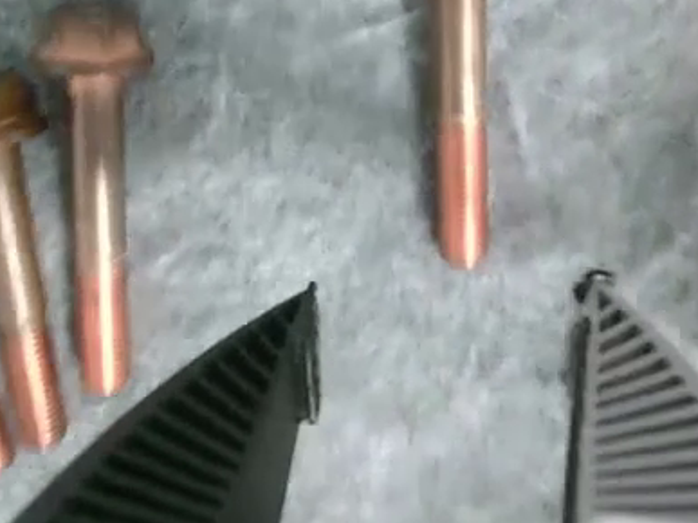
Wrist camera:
From point (435,255) to the lone bolt seen at (455,58) it is 3.9 centimetres.
The distance from the camera to point (69,166) is 15.4 centimetres.
From point (69,166) to point (22,163) it is 0.8 centimetres.
In the depth comparison of point (662,208) and point (65,511), the closer one is point (65,511).
The depth at the lone bolt seen at (455,58) is 13.9 centimetres.
The camera is separated from point (401,174) by 15.3 centimetres.
